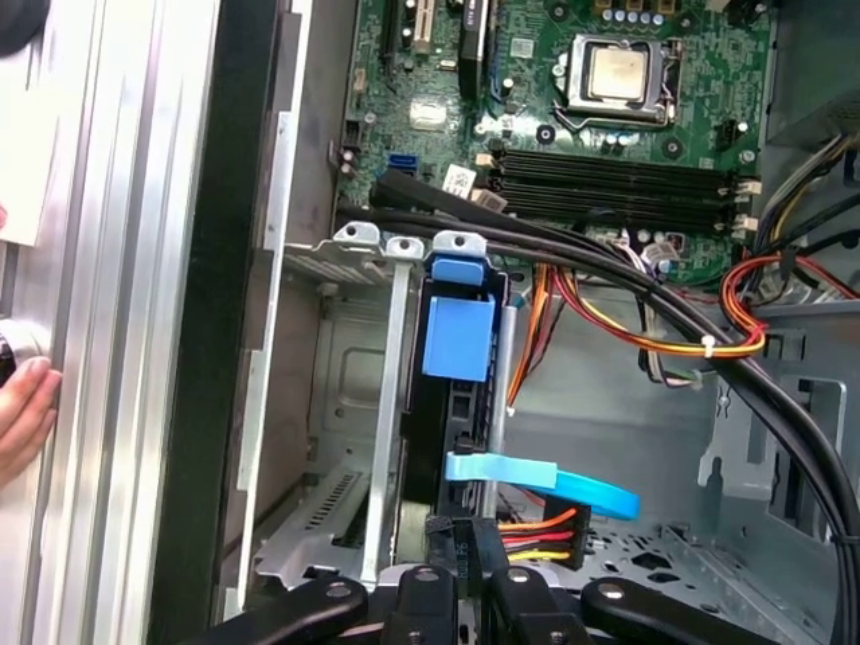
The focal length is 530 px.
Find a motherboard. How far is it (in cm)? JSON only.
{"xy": [601, 117], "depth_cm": 31.2}
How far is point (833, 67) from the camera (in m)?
0.265
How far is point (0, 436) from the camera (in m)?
0.314
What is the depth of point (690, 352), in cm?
22.7
